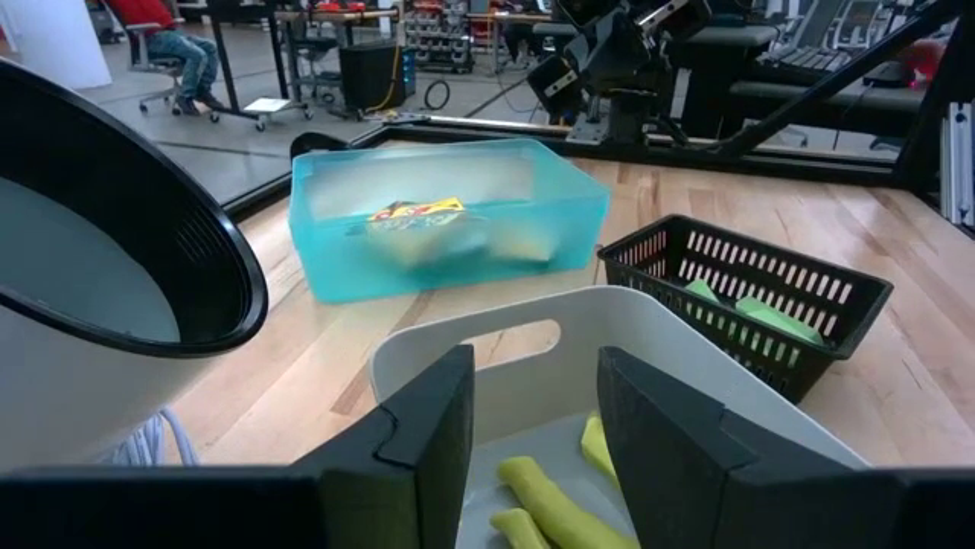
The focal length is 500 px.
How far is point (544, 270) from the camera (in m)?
0.471
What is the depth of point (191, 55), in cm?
358.1
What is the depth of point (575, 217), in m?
0.444
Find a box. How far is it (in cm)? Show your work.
Pixel: (523, 231)
Edge pixels: (292, 229), (606, 208)
Apparent size = √((606 - 292)² + (229 - 208)²) = 315 px
Actual size ≈ 26.8 cm
Distance from the camera = focal length · actual size / apparent size = 500 · 26.8 / 315 = 42.5 cm
